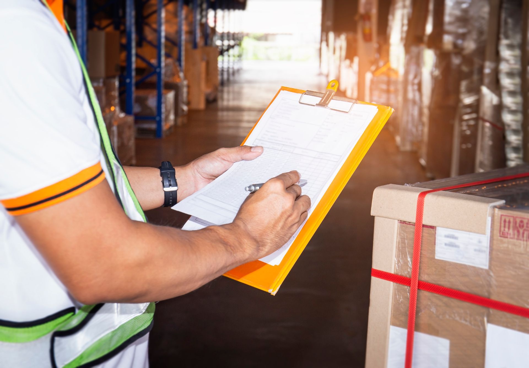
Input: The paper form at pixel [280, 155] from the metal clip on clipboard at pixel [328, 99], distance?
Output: 4.3 inches
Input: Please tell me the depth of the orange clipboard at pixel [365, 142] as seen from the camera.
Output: 43.2 inches
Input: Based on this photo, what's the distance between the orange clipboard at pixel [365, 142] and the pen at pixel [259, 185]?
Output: 6.2 inches
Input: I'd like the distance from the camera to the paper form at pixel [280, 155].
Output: 45.7 inches
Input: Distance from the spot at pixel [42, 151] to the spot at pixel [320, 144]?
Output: 17.4 inches
